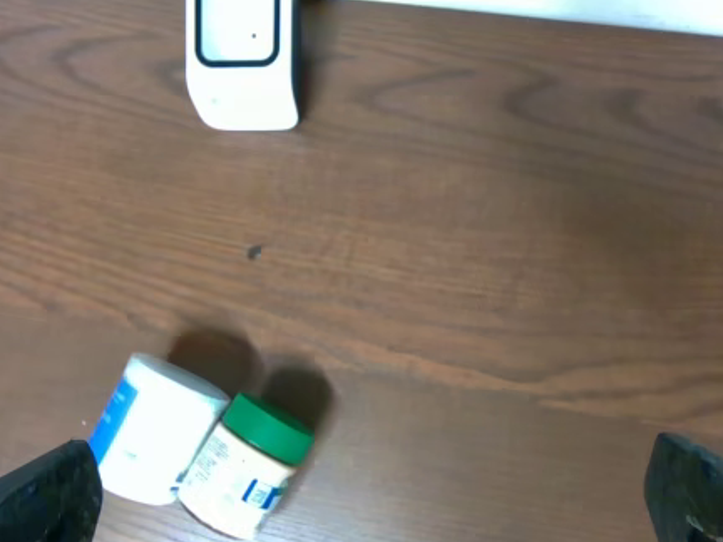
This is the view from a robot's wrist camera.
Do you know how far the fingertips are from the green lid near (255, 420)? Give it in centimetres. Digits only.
30.0
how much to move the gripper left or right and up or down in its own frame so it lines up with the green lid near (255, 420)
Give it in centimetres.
left: 7.7; down: 17.1
